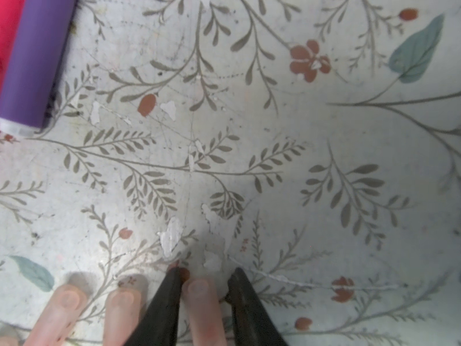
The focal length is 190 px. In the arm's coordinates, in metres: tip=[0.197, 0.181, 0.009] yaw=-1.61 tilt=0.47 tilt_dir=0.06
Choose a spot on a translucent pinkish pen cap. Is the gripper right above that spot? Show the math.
Translucent pinkish pen cap: pixel (60, 315)
Where the gripper would land: (204, 279)
Gap right in the picture ≈ -0.064 m
Gap up in the picture ≈ -0.011 m
Picture right, in the arm's axes = (cos(yaw), sin(yaw)) = (cos(-1.61), sin(-1.61)) = (-0.039, -0.999)
Picture up, in the arm's axes = (-sin(yaw), cos(yaw)) = (0.999, -0.039)
Move = gap right × picture right + gap up × picture up = -0.064 × (-0.039, -0.999) + (-0.011) × (0.999, -0.039) = (-0.008, 0.064) m
Target = tip + move = (0.197, 0.181) + (-0.008, 0.064) = (0.189, 0.245) m
Length of the move = √((-0.008)² + 0.064²) = 0.064 m
Lined up (within 0.02 m)? 0.064 ≥ 0.02, so no
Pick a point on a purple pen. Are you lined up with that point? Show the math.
Purple pen: pixel (39, 45)
Where the gripper would land: (204, 279)
Gap right in the picture ≈ -0.070 m
Gap up in the picture ≈ 0.100 m
Picture right, in the arm's axes = (cos(yaw), sin(yaw)) = (cos(-1.61), sin(-1.61)) = (-0.039, -0.999)
Picture up, in the arm's axes = (-sin(yaw), cos(yaw)) = (0.999, -0.039)
Move = gap right × picture right + gap up × picture up = -0.070 × (-0.039, -0.999) + 0.100 × (0.999, -0.039) = (0.103, 0.066) m
Target = tip + move = (0.197, 0.181) + (0.103, 0.066) = (0.300, 0.247) m
Length of the move = √(0.103² + 0.066²) = 0.122 m
Lined up (within 0.02 m)? 0.122 ≥ 0.02, so no
